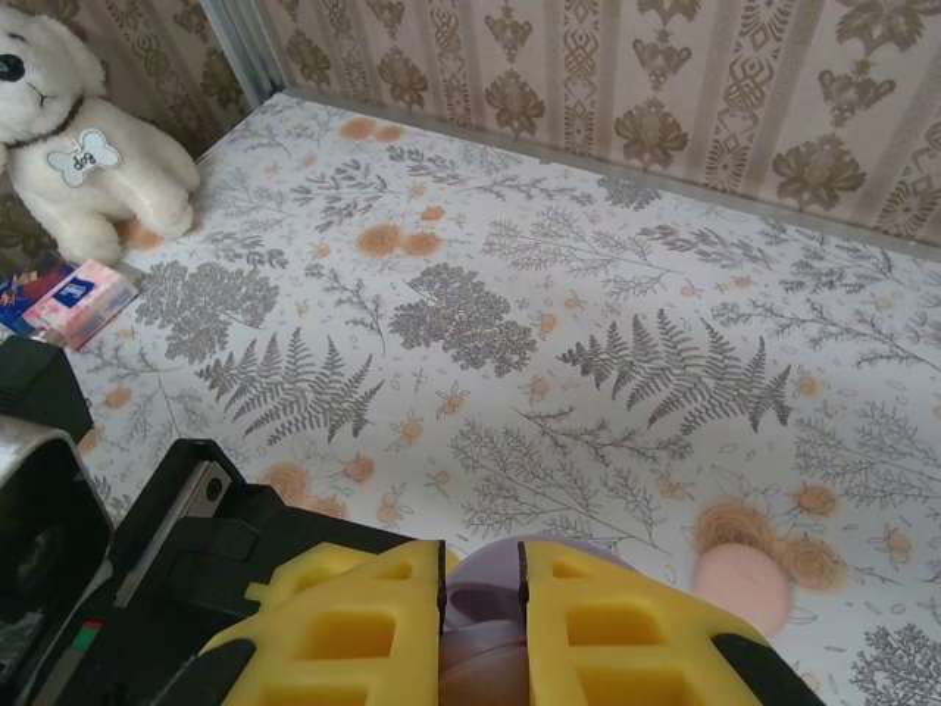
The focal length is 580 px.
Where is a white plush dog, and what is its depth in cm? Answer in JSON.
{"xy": [90, 168], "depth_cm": 50.0}
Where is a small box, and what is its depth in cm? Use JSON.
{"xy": [86, 300], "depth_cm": 48.6}
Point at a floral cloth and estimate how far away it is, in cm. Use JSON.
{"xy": [468, 344], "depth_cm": 44.1}
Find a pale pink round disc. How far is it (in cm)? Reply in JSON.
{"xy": [740, 580], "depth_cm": 30.4}
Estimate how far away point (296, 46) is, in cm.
68.1
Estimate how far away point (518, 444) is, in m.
0.39
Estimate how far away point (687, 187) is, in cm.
52.6
